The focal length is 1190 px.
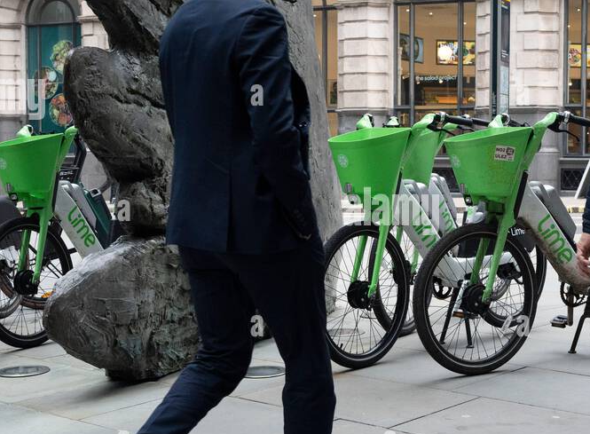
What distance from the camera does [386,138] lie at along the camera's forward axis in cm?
646

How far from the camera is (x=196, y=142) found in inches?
149

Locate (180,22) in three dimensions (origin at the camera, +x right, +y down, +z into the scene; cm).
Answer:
(-36, -62, 382)

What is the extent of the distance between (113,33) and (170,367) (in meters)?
1.99

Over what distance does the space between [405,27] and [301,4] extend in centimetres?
1797

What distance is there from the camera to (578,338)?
7.11 meters

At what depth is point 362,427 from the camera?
5415 mm

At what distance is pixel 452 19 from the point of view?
2526 centimetres

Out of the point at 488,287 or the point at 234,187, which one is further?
the point at 488,287

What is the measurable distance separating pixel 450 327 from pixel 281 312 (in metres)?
3.63

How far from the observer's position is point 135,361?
6485mm

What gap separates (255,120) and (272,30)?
29 cm

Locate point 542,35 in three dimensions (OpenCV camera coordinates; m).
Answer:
(5.00, -3.69, 23.80)

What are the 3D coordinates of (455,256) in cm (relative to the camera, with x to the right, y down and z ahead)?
(91, 23, 665)

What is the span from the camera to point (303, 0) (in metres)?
8.23

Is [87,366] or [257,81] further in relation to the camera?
[87,366]

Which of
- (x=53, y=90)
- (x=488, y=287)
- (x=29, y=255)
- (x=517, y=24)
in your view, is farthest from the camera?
(x=53, y=90)

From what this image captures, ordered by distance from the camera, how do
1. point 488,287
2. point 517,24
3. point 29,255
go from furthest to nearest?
point 517,24 > point 29,255 > point 488,287

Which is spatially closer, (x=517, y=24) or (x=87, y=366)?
(x=87, y=366)

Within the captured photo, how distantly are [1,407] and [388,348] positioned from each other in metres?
2.19

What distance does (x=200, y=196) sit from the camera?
3779 millimetres

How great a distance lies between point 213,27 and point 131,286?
3.02 metres

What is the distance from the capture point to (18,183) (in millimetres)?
7613
